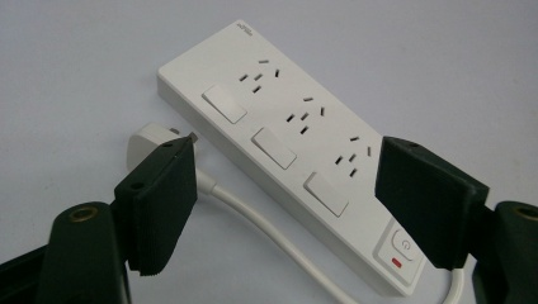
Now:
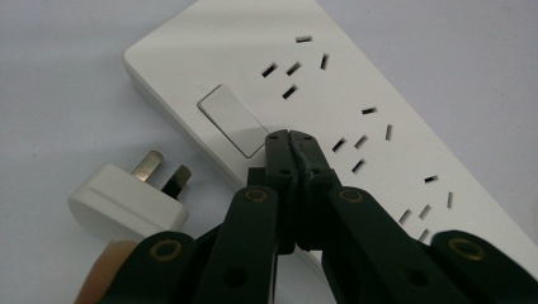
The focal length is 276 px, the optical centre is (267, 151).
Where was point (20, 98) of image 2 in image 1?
[90, 101]
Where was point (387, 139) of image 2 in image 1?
[322, 115]
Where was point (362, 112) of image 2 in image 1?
[303, 100]
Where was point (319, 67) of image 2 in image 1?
[274, 76]
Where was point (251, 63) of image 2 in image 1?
[232, 74]
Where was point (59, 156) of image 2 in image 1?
[112, 134]
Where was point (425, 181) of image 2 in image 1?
[351, 140]
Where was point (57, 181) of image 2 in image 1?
[110, 149]
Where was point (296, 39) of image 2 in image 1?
[258, 62]
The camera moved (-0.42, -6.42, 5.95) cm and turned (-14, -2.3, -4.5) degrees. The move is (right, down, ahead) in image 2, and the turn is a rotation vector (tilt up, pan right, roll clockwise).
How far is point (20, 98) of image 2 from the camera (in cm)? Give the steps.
Same point in image 1: (90, 101)
Lens distortion: small
Without the rotation = (90, 101) rotated by (14, 2.3, 4.5) degrees = (99, 14)
Parallax in y = 14 - 98 = -84 px
Pixels from centre = 14 - 151 = -137 px
Depth = (focal length * move down - pixels from centre * move ahead) / parallax = (276 * (-6.42) - (-137) * 5.95) / (-84) = (-1771.92 - (-815.15)) / (-84) = -956.77 / (-84) = 11.4 cm
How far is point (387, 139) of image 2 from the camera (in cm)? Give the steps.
Same point in image 1: (322, 115)
Lens distortion: small
Without the rotation = (322, 115) rotated by (14, 2.3, 4.5) degrees = (343, 47)
Parallax in y = 47 - 139 = -92 px
Pixels from centre = 47 - 151 = -104 px
Depth = (focal length * move down - pixels from centre * move ahead) / parallax = (276 * (-6.42) - (-104) * 5.95) / (-92) = (-1771.92 - (-618.8)) / (-92) = -1153.12 / (-92) = 12.5 cm
